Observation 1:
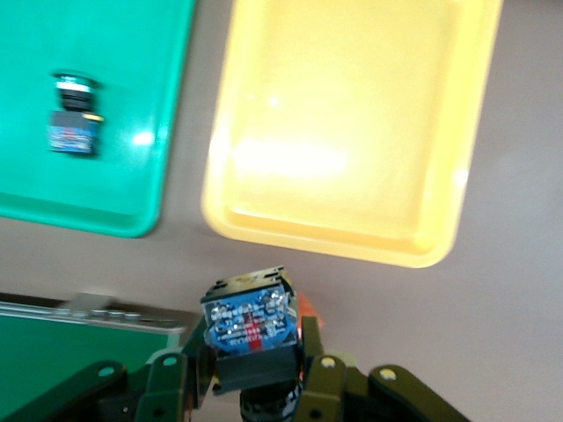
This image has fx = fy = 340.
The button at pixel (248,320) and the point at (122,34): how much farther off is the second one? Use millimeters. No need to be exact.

221 mm

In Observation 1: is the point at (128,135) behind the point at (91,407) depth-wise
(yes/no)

yes

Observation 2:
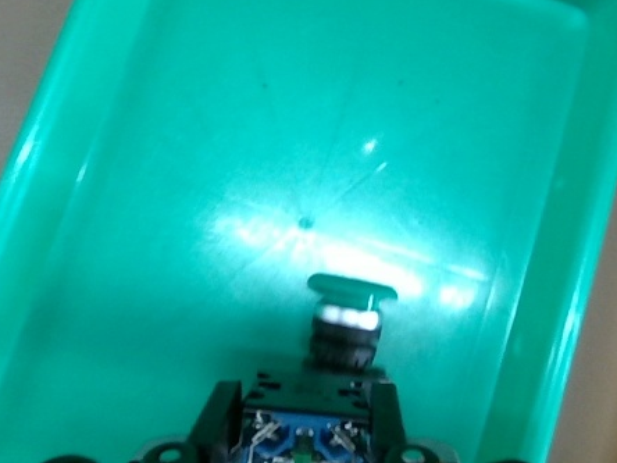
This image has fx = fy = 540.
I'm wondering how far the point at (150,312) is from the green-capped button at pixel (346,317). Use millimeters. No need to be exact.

93 mm

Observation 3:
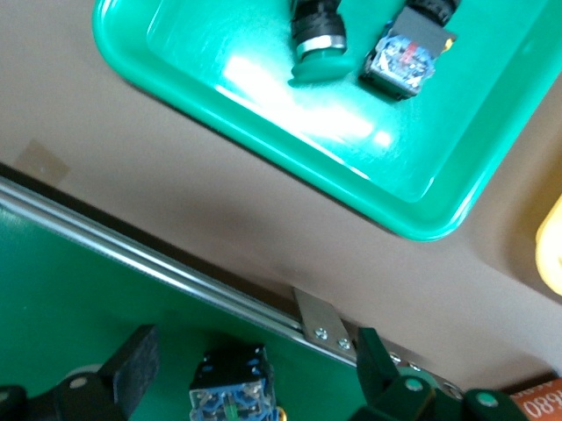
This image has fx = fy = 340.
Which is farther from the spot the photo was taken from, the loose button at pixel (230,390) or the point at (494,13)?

the point at (494,13)

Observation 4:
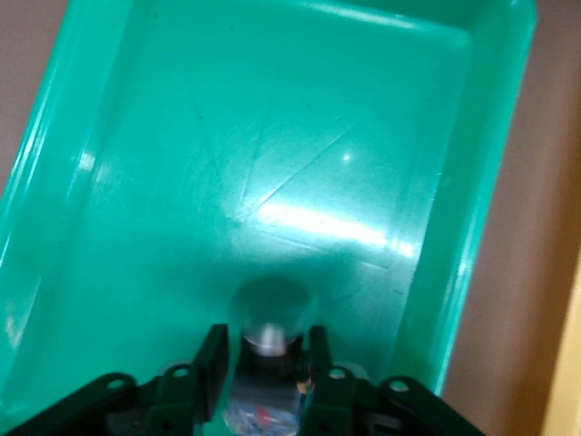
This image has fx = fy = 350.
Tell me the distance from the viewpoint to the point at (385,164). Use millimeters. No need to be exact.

202 mm

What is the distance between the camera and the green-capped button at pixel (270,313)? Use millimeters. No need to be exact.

154 mm

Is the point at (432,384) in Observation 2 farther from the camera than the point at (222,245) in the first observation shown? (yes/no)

no

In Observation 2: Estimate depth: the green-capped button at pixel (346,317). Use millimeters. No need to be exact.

213 mm

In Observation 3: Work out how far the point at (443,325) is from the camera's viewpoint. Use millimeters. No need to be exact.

257 mm

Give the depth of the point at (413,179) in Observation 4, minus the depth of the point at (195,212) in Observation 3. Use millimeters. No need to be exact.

-32 mm

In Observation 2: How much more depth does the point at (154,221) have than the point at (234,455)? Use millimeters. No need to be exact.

105 mm

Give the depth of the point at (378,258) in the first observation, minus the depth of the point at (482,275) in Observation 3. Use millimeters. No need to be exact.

114 mm

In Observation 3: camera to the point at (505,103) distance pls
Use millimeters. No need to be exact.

219 mm

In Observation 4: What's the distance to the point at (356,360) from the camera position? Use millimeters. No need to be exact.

193 mm

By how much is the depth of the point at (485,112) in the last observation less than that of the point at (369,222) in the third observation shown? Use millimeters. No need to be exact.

54 mm

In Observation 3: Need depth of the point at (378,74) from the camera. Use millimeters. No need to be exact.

198 mm

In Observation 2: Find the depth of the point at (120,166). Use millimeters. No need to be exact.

256 mm

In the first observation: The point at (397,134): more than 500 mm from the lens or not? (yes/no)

no

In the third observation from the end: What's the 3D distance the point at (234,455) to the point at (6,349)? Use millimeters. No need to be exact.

147 mm

